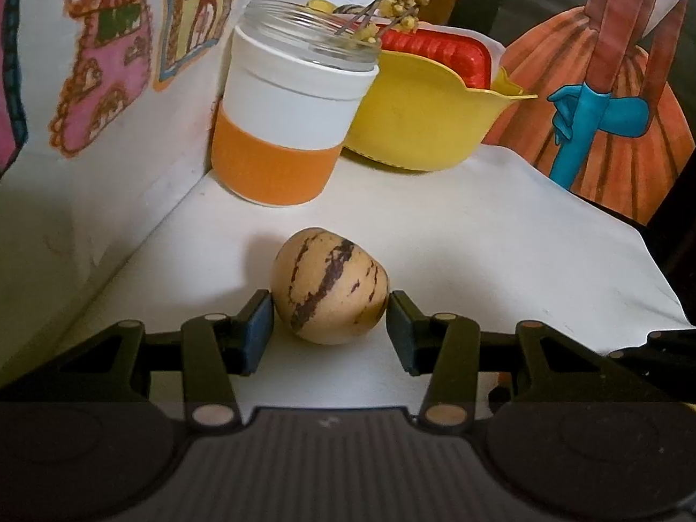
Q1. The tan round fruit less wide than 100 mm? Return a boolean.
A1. True

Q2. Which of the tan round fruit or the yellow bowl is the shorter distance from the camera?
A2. The tan round fruit.

